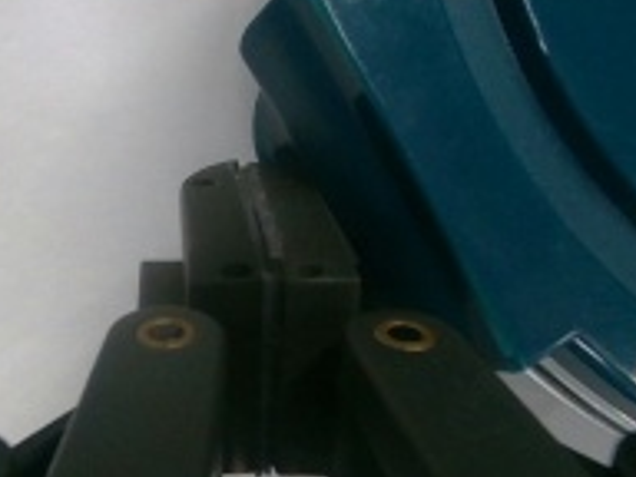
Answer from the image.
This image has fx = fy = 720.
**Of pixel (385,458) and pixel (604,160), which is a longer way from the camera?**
pixel (604,160)

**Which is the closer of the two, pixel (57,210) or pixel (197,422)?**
pixel (197,422)

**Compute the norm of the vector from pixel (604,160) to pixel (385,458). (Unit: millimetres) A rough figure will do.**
55

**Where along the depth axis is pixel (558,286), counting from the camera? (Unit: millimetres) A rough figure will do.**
97

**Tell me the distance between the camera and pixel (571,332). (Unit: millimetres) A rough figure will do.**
96

